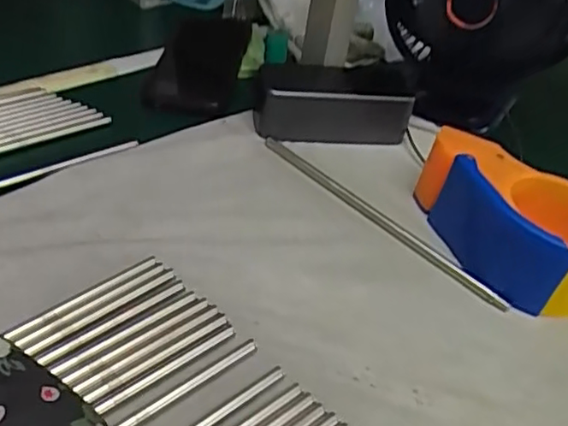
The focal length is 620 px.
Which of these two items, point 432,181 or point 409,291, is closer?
point 409,291

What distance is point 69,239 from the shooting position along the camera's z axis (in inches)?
15.82

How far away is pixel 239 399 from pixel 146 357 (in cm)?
5.5

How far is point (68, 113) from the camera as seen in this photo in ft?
1.74

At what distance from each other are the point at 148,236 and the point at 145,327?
0.08m

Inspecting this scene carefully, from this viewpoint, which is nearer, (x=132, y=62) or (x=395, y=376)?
(x=395, y=376)

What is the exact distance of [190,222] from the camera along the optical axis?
440 mm

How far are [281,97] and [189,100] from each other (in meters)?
0.10

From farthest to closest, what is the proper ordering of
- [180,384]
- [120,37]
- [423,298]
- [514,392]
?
[120,37]
[423,298]
[514,392]
[180,384]

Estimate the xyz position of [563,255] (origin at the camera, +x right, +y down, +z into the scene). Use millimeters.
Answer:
(168, 26, 396)

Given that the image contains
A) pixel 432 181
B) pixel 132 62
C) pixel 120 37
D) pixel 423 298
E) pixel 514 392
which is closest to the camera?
pixel 514 392

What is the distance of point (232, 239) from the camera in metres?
0.43

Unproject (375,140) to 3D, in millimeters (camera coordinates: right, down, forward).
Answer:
(83, -67, 579)

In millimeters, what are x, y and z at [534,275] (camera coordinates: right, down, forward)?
(159, 40, 417)

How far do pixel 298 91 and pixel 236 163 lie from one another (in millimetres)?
88

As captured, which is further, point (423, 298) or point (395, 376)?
point (423, 298)

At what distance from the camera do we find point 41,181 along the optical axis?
440mm

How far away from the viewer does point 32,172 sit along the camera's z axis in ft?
1.45

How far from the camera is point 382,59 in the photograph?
0.72 meters

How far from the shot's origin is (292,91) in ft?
1.74

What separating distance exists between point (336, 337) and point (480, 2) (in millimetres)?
338

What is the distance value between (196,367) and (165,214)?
5.47 inches

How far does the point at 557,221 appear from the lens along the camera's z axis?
427 millimetres
